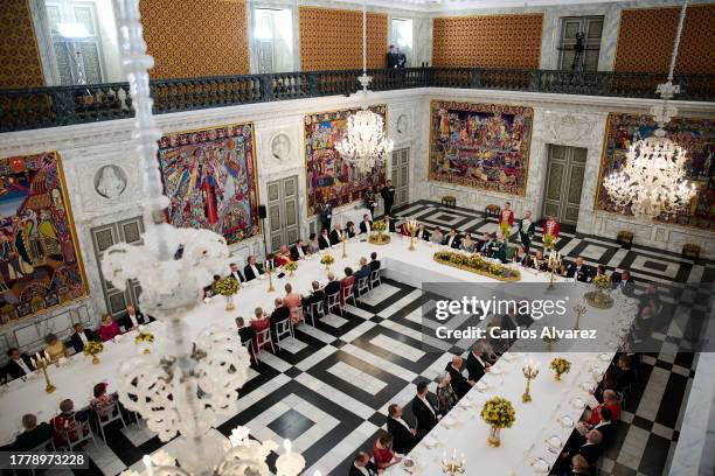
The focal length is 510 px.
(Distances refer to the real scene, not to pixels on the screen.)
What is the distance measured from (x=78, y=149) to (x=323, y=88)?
6.96m

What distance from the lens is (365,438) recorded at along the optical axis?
314 inches

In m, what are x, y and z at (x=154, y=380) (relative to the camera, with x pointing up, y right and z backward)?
(-0.81, -1.15, -2.88)

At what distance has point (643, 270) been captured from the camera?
13.6 m

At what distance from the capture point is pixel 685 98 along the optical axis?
1327 centimetres

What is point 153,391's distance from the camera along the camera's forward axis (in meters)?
3.03

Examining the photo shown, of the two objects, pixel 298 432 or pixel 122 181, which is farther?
pixel 122 181

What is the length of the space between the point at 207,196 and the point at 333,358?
535cm

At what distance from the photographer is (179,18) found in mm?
11438

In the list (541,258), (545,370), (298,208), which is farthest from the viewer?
(298,208)

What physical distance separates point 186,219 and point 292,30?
6.07 metres

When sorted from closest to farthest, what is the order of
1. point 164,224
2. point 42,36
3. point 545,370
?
point 164,224 < point 545,370 < point 42,36

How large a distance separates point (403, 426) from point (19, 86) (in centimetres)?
893

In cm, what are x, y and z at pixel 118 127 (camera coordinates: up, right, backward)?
(220, -475, -1007)

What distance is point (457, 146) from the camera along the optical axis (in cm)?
1842

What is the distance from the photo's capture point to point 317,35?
1478 cm

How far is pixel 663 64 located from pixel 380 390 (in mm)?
12198

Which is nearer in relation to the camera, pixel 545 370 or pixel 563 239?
pixel 545 370

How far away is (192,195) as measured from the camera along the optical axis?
40.0ft

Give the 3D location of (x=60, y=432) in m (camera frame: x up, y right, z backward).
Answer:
(-2.73, -4.17, -7.11)

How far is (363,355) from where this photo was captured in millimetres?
10070

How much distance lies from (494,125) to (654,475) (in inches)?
487

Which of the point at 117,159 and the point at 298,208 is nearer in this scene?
the point at 117,159
